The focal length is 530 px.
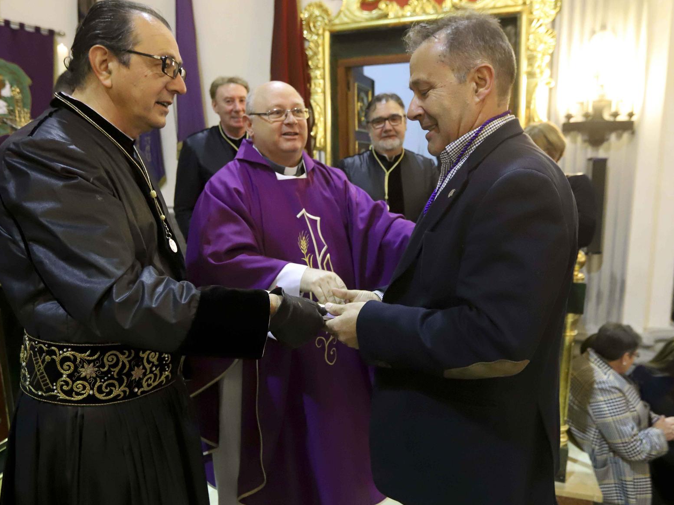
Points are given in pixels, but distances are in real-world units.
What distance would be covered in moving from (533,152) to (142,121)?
3.26 feet

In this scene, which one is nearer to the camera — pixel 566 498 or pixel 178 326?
pixel 178 326

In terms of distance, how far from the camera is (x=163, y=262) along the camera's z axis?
1.46 metres

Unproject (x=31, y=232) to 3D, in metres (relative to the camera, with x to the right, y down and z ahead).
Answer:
(-0.67, -0.04, 1.15)

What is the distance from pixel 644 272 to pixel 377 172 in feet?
7.43

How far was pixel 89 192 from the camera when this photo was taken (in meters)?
1.17

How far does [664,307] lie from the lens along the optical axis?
13.8 ft

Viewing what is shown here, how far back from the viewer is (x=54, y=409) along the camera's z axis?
1322 millimetres

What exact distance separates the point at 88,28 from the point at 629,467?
311cm

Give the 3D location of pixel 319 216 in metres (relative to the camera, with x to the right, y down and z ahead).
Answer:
(-0.07, -0.14, 2.05)

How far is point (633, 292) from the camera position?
419 cm

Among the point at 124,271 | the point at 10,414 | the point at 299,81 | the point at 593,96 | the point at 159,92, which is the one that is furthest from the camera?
the point at 299,81

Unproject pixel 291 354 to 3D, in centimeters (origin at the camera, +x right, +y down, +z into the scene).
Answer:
(-16, 37, 191)

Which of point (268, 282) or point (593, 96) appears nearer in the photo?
point (268, 282)

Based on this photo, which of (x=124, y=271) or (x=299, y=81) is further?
(x=299, y=81)

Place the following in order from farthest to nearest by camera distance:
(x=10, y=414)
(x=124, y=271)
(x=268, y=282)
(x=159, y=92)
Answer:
(x=10, y=414) > (x=268, y=282) > (x=159, y=92) > (x=124, y=271)

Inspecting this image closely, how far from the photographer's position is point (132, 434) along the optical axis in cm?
134

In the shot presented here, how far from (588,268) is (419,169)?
1.68m

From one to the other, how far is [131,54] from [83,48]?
13 centimetres

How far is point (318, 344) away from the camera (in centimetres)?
192

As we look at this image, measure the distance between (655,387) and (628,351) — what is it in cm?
26

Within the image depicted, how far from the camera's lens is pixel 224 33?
4996 mm

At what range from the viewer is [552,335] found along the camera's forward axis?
4.25ft
